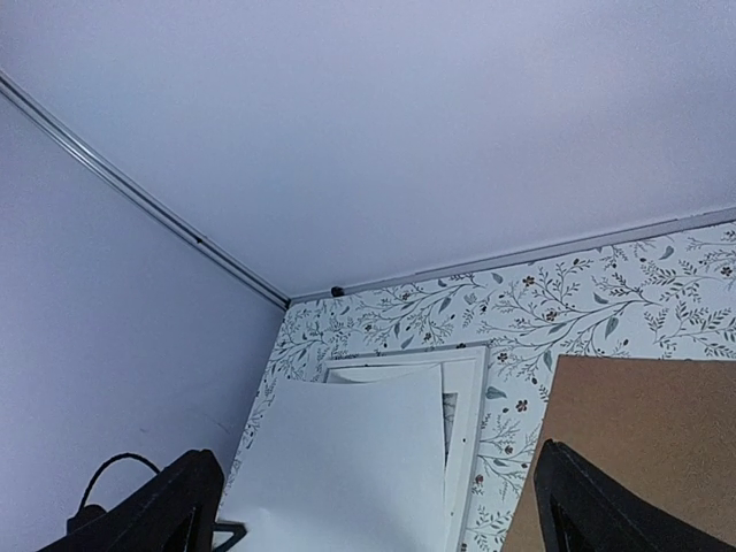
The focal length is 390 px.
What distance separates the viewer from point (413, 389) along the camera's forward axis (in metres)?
0.59

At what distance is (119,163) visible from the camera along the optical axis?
694mm

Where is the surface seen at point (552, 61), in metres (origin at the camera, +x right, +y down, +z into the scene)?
(0.195, -0.226, 0.345)

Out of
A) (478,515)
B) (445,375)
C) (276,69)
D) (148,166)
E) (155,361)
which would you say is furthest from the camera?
(155,361)

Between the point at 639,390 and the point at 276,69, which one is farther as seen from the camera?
the point at 276,69

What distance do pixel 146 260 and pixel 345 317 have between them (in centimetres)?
45.6

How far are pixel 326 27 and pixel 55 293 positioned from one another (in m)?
0.68

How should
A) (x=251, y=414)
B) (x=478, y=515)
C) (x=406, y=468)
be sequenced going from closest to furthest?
(x=478, y=515)
(x=406, y=468)
(x=251, y=414)

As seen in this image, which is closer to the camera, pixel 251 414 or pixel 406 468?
pixel 406 468

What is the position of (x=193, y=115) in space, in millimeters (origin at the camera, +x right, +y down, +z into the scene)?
(-279, -250, 544)

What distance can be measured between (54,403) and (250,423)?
436 millimetres

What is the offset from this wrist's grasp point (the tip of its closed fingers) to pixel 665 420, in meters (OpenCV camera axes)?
(0.329, 0.112, 0.238)

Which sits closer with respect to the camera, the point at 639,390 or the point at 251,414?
the point at 639,390

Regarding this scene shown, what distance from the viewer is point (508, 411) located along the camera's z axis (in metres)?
0.47

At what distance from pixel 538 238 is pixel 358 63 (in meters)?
0.38

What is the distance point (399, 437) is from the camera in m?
0.56

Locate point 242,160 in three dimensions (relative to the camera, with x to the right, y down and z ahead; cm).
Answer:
(-21.3, -18.8, 61.0)

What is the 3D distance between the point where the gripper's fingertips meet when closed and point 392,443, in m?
0.51

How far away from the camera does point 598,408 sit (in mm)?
395

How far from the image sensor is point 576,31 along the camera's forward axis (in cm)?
30.8

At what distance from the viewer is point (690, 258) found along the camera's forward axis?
0.40m

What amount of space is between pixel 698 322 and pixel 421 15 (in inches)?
18.77

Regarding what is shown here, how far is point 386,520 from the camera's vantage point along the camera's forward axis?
481 millimetres

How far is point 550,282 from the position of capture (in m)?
0.54

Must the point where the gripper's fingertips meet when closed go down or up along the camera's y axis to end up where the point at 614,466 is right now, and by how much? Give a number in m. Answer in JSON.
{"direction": "down", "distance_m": 0.163}

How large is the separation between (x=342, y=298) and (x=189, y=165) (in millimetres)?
420

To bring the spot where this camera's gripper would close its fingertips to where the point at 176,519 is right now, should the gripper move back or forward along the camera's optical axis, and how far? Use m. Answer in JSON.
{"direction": "back", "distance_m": 0.019}
